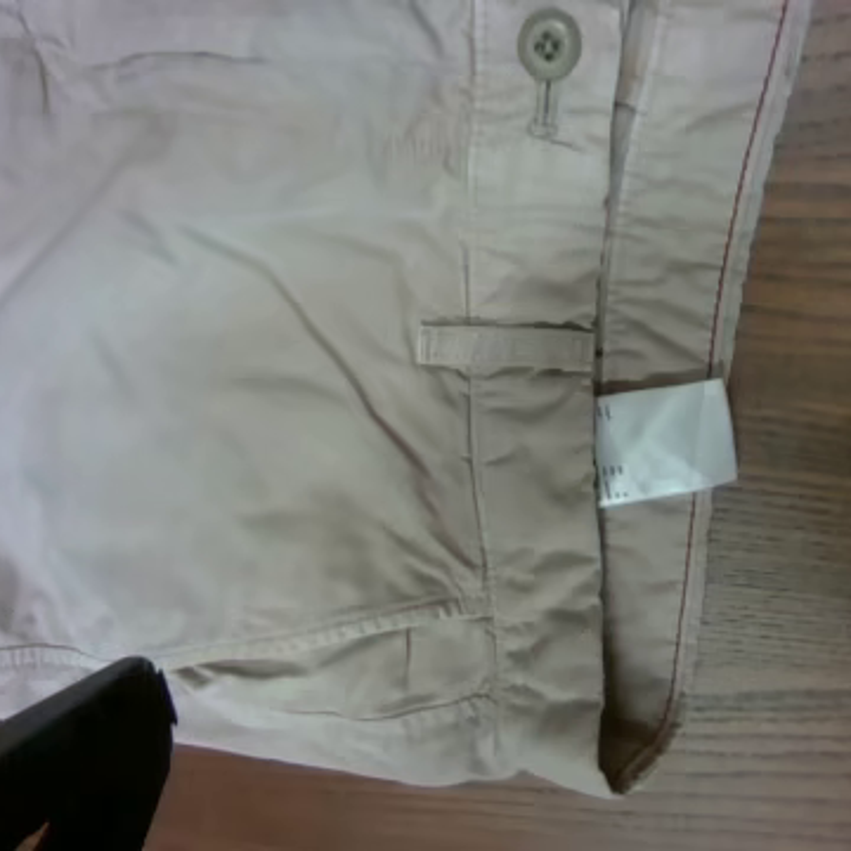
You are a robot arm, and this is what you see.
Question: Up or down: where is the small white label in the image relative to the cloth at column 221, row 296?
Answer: down

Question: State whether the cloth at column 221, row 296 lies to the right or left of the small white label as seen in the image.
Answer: left

